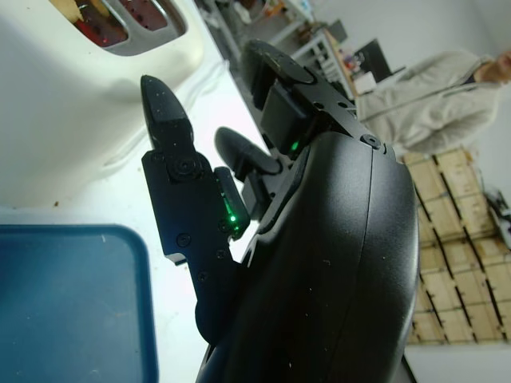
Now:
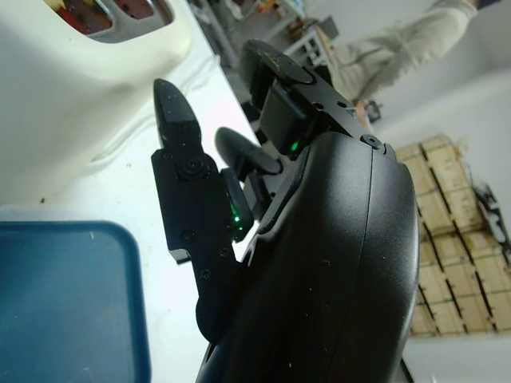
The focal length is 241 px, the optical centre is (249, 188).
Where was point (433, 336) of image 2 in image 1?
[441, 344]
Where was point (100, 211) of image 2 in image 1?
[111, 215]
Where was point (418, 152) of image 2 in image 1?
[429, 156]
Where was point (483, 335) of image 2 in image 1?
[493, 344]
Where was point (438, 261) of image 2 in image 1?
[448, 267]
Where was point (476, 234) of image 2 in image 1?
[487, 241]
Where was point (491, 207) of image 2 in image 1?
[503, 213]
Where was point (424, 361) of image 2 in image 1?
[432, 369]
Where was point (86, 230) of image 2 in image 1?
[98, 233]
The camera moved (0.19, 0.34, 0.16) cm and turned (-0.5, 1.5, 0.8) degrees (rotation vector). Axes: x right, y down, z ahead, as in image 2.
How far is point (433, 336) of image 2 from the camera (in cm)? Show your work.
Same point in image 1: (441, 344)
Lens distortion: too large to triangulate
Depth by eye ≈ 311.6 cm
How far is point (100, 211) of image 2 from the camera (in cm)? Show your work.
Same point in image 1: (111, 215)
Lens distortion: small
Without the rotation = (111, 215) rotated by (0.5, -1.5, -0.8) degrees = (103, 215)
Shift in y = 215 − 211 = 4 px, too small to triangulate
Depth by eye ≈ 23.2 cm
